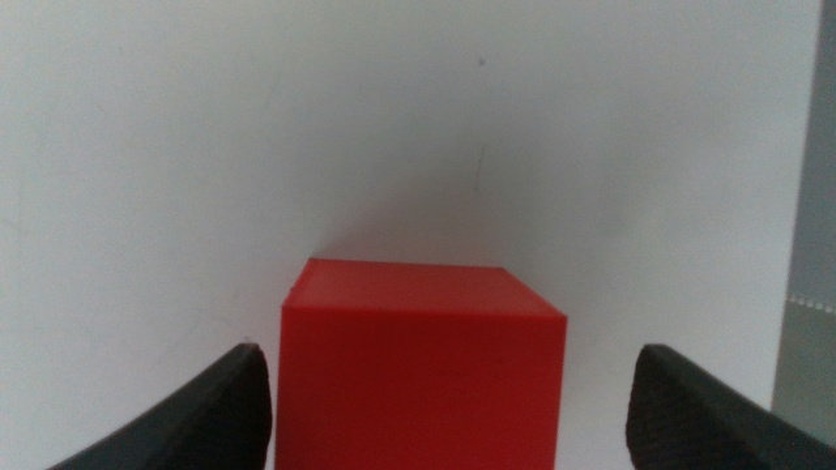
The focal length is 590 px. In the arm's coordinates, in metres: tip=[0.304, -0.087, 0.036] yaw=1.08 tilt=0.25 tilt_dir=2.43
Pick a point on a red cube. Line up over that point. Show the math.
Red cube: at (421, 366)
Going straight down, the gripper lands at: (451, 391)
Offset right in the picture ≈ -0.007 m
Offset up in the picture ≈ 0.011 m
Picture right, in the arm's axes = (cos(yaw), sin(yaw)) = (cos(1.08), sin(1.08)) = (0.471, 0.882)
Picture up, in the arm's axes = (-sin(yaw), cos(yaw)) = (-0.882, 0.471)
Move = offset right × picture right + offset up × picture up = -0.007 × (0.471, 0.882) + 0.011 × (-0.882, 0.471) = (-0.013, -0.001) m
New position = tip + move = (0.304, -0.087) + (-0.013, -0.001) = (0.291, -0.088) m
Distance to move = √((-0.013)² + (-0.001)²) = 0.013 m
Lined up before moving (within 0.02 m)? 0.013 < 0.02, so yes
